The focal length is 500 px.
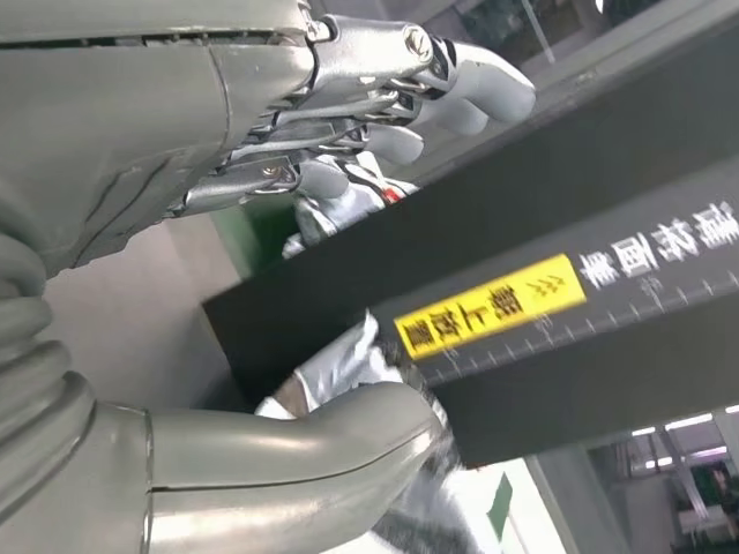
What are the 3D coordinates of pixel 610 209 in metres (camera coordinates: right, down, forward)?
(0.108, -0.030, 0.218)

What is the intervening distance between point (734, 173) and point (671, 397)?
10.1cm

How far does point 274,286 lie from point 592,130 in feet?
0.64

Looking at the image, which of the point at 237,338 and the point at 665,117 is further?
the point at 237,338

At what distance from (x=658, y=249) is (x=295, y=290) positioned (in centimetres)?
19.4

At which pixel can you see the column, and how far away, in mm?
(633,231), 216 mm

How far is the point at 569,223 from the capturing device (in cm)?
22.7

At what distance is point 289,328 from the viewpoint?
1.012ft

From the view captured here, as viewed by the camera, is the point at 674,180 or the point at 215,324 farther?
the point at 215,324

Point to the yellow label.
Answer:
(490,302)

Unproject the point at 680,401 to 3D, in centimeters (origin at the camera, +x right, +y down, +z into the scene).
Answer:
(14.2, 5.7, 22.0)

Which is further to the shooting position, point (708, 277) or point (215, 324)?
point (215, 324)

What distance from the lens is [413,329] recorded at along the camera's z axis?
272 millimetres

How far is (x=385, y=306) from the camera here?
0.28 m

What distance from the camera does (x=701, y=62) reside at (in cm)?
19.4

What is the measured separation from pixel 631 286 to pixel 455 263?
83mm

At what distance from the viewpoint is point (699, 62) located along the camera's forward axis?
194 mm

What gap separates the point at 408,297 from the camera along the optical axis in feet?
0.89

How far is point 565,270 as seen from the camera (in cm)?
23.1
